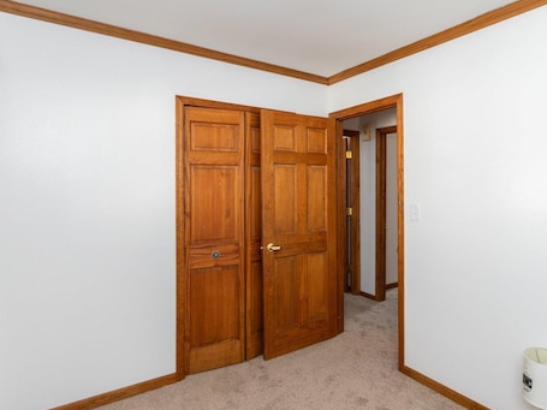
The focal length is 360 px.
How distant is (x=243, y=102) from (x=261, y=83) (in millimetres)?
263

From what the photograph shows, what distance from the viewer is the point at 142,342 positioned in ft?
8.92

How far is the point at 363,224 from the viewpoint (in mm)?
4636

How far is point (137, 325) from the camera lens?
8.85 ft

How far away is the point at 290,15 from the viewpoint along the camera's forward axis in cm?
225

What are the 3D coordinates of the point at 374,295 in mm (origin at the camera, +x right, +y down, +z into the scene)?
(1294, 1141, 4559)

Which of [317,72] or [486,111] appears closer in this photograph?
[486,111]

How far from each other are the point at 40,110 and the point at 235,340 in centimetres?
214

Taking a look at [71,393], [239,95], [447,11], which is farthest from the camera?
[239,95]

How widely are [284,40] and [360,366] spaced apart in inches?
102

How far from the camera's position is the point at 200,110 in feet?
9.34

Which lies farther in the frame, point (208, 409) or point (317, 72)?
point (317, 72)

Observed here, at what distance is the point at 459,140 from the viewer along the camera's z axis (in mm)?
2325

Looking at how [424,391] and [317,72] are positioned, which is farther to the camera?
[317,72]

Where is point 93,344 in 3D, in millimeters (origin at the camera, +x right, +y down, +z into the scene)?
(-1164, 907, 2557)

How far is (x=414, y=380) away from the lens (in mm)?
2670

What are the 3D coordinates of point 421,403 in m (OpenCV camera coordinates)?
(0.99, 1.32, 2.38)

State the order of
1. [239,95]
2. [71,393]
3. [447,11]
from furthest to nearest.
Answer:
[239,95] > [71,393] > [447,11]

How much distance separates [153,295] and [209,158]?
3.56ft

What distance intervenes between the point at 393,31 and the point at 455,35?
409mm

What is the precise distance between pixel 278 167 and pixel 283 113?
0.47 metres

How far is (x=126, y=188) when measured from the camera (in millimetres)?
2612

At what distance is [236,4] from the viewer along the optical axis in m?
2.15
